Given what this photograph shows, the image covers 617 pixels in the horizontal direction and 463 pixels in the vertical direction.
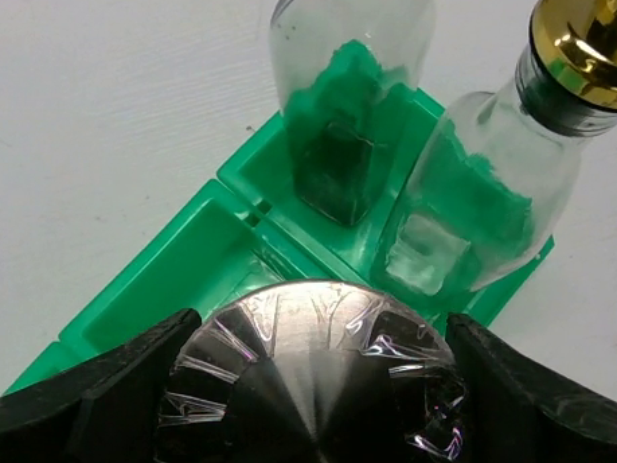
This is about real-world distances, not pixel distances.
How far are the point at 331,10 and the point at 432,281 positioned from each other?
13.2 centimetres

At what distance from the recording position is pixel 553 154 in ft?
0.476

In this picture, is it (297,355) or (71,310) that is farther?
(71,310)

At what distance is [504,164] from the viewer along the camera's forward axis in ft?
0.520

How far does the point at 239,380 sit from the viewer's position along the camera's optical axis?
0.104m

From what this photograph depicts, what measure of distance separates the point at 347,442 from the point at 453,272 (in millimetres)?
143

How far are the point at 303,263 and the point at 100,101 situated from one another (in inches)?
8.77

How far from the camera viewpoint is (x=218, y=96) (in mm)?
405

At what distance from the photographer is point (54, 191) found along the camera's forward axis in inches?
15.34

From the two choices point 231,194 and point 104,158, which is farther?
point 104,158

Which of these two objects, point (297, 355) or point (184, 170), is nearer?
point (297, 355)

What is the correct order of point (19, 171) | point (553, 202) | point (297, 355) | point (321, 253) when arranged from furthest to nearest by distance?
point (19, 171)
point (321, 253)
point (553, 202)
point (297, 355)

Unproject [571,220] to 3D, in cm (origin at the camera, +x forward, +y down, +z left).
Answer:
(37.1, -0.9, -19.1)

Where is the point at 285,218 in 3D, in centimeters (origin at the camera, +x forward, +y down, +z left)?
(29.7, -0.7, 1.2)

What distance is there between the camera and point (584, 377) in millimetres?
341

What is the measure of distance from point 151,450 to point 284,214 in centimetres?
19.7

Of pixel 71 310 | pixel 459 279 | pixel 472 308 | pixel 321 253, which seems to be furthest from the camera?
pixel 71 310

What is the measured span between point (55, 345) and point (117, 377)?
0.699 feet

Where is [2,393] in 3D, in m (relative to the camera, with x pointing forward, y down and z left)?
(0.353, 0.107, 0.203)

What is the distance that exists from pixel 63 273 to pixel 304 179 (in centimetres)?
18.3

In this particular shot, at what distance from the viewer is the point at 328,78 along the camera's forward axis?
205 mm

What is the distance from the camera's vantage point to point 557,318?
13.90 inches

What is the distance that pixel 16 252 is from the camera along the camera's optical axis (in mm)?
378
